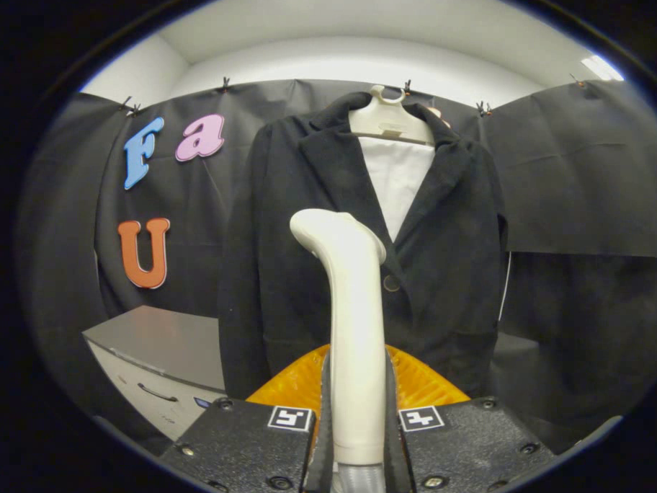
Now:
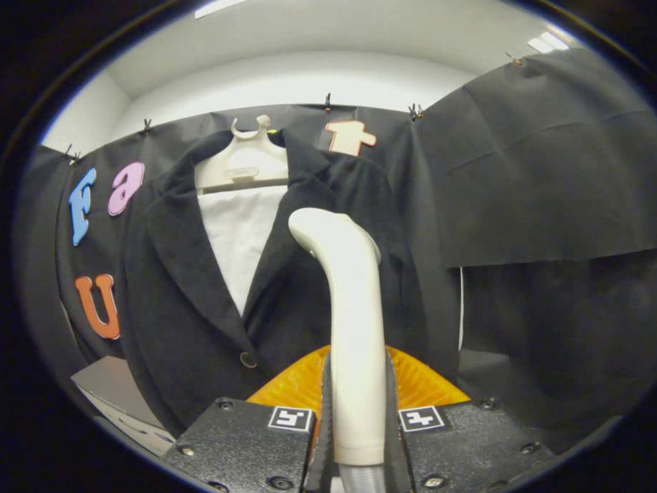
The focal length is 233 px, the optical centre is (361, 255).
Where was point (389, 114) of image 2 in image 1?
[461, 107]
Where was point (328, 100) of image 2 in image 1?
[407, 86]
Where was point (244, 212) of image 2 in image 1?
[399, 158]
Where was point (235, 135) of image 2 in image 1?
[377, 97]
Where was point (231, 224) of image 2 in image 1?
[388, 165]
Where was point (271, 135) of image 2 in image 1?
[404, 105]
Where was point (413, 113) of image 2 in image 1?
[481, 110]
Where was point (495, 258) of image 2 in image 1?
[544, 247]
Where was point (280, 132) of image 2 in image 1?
[414, 106]
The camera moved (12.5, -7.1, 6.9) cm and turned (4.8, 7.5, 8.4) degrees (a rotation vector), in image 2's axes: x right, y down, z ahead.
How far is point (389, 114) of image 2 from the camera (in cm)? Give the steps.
Same point in image 1: (461, 107)
Lens distortion: too large to triangulate
Depth by eye ≈ 88.3 cm
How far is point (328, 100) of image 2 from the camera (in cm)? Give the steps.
Same point in image 1: (407, 86)
Lens distortion: too large to triangulate
Depth by eye ≈ 78.2 cm
